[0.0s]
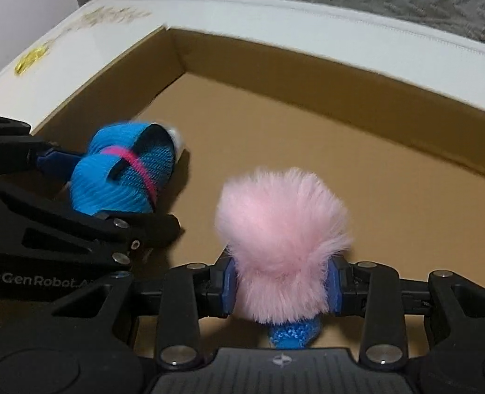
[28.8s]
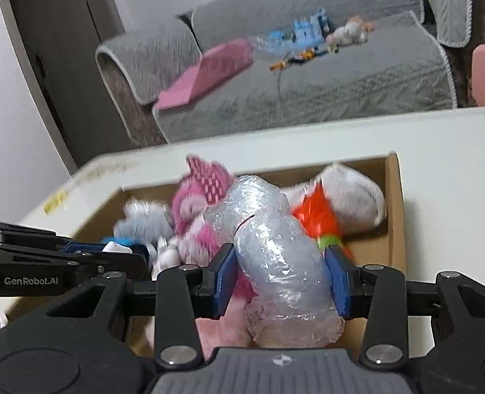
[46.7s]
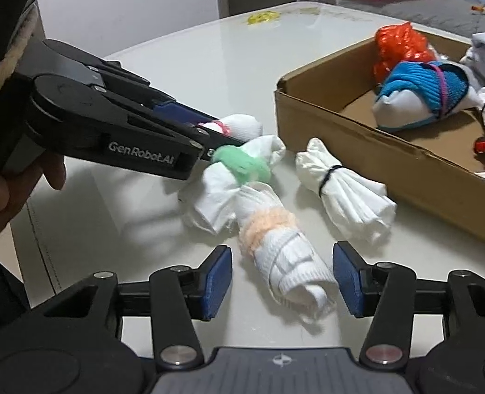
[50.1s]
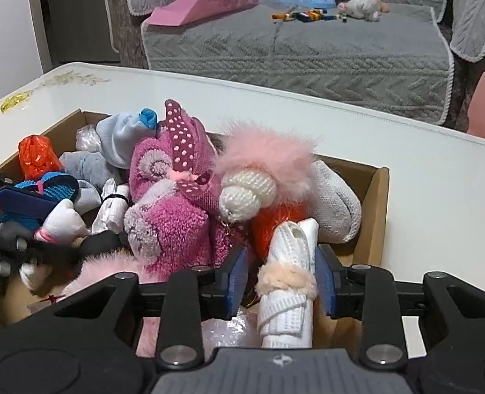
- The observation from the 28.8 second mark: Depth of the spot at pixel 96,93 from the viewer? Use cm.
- 222.6 centimeters
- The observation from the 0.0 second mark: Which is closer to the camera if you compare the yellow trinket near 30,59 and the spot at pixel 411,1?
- The yellow trinket near 30,59
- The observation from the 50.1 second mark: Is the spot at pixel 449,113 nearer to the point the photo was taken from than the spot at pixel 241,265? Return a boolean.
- False
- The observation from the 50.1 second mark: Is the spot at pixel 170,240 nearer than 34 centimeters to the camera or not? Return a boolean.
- True
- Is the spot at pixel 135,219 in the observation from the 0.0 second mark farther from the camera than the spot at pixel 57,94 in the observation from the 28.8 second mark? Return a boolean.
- False
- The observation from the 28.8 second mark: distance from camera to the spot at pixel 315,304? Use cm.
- 12.2 centimeters
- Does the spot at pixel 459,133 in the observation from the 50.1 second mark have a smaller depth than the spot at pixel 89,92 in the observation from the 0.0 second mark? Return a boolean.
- False
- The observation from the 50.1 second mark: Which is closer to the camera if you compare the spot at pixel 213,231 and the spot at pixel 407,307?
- The spot at pixel 407,307
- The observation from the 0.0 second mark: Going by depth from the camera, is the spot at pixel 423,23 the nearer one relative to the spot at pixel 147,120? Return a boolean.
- False
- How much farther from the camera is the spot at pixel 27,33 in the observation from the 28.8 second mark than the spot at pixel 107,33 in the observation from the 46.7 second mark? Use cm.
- 80.7 centimeters
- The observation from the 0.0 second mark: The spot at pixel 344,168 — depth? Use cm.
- 20.2 centimeters
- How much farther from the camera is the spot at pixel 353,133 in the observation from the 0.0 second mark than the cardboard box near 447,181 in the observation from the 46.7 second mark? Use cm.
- 6.7 centimeters
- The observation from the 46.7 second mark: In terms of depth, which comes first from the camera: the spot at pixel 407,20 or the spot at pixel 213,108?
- The spot at pixel 213,108
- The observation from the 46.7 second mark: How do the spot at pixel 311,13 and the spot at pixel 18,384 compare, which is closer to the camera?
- The spot at pixel 18,384
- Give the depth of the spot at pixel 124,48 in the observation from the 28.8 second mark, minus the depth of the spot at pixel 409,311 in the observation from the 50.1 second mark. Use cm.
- 127.9 centimeters
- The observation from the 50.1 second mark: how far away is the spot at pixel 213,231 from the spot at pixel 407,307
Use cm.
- 12.6 centimeters
